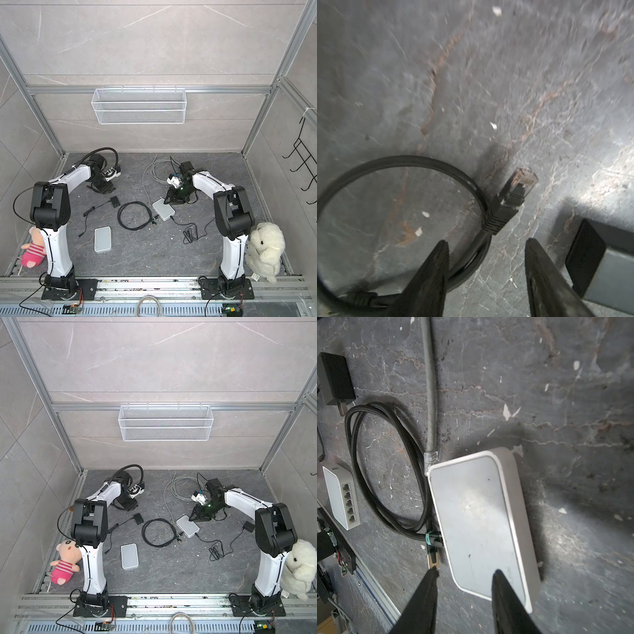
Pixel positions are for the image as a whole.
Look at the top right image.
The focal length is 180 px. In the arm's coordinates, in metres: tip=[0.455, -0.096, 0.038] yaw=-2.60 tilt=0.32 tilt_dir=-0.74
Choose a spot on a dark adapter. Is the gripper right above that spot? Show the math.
Dark adapter: pixel (623, 263)
Going straight down, the gripper lands at: (487, 235)
Error right in the image ≈ 0.072 m
Error up in the image ≈ -0.005 m
Image right, in the arm's axes = (cos(yaw), sin(yaw)) = (cos(-2.60), sin(-2.60)) = (-0.857, -0.516)
Image up, in the arm's axes = (-sin(yaw), cos(yaw)) = (0.516, -0.857)
Move = error right * image right + error up * image up = 0.072 * (-0.857, -0.516) + (-0.005) * (0.516, -0.857) = (-0.064, -0.033) m
Goal = tip + move = (0.455, -0.096) + (-0.064, -0.033) = (0.391, -0.129) m
Length of the move = sqrt((-0.064)^2 + (-0.033)^2) = 0.072 m
Lined up (within 0.02 m)? 0.072 >= 0.02, so no
